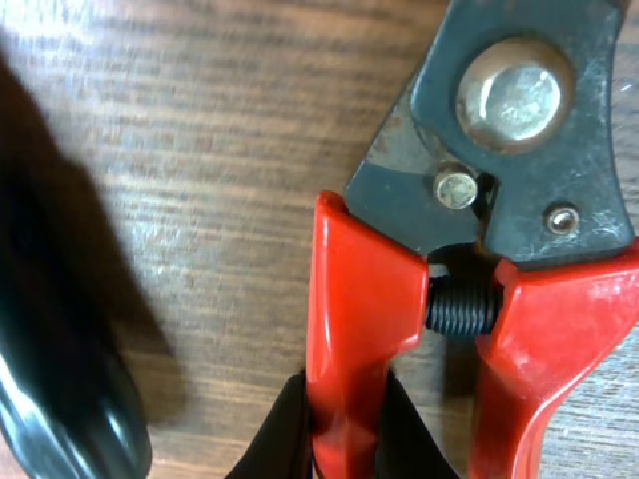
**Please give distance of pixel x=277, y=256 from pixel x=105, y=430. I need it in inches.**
approximately 1.9 inches

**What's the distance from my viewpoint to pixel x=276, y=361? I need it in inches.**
approximately 3.7 inches

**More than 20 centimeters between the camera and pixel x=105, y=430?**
no

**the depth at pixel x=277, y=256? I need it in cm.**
approximately 8.1 centimeters

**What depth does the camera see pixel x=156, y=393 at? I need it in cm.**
approximately 10.2 centimeters

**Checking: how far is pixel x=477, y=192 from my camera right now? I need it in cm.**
approximately 5.8 centimeters

